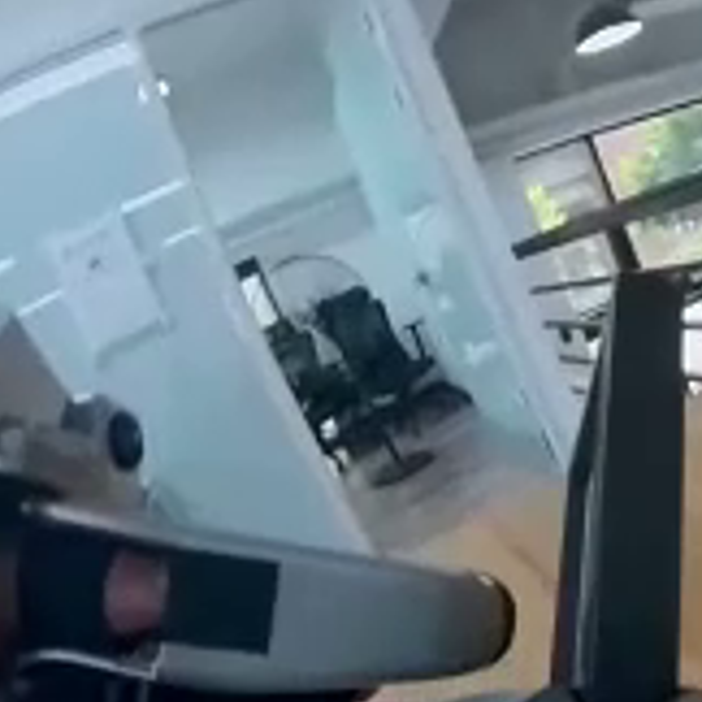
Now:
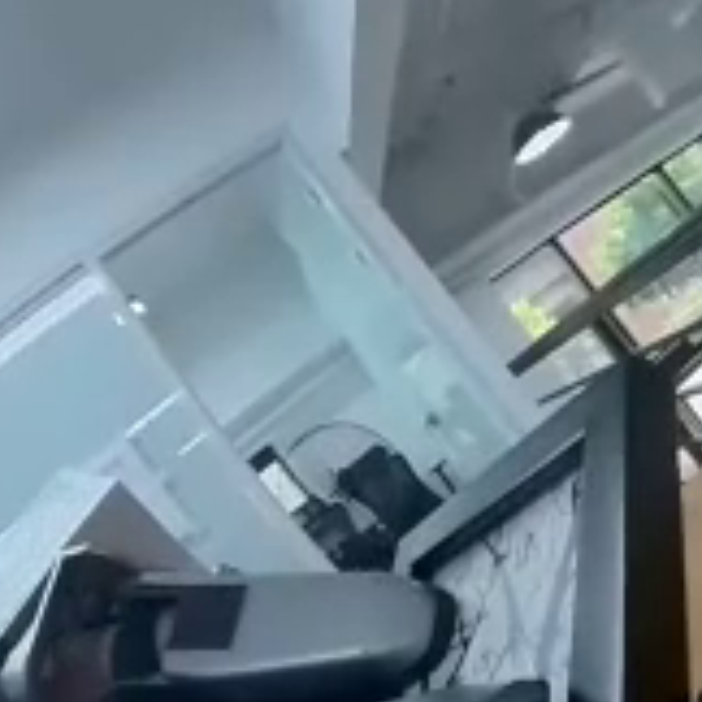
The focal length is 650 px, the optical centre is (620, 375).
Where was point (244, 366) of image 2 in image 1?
[252, 172]
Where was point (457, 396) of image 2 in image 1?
[452, 262]
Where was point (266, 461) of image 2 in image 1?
[249, 272]
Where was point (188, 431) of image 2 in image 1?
[182, 221]
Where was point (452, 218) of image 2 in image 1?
[497, 86]
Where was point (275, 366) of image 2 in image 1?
[282, 181]
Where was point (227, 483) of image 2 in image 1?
[208, 284]
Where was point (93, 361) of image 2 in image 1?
[104, 132]
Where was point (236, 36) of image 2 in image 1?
out of view
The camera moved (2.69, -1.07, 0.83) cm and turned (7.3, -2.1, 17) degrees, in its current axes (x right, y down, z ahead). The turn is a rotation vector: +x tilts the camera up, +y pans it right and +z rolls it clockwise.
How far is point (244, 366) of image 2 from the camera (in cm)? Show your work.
In image 1: (252, 172)
Lens distortion: too large to triangulate
Estimated depth ~ 375.5 cm
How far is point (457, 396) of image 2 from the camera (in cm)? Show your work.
In image 1: (452, 262)
Lens distortion: small
With the camera's turn undone = (452, 262) rotated by (-7.3, 2.1, -17) degrees = (465, 395)
Shift in x = 465 - 457 = 8 px, too small to triangulate
Estimated depth ~ 285.8 cm
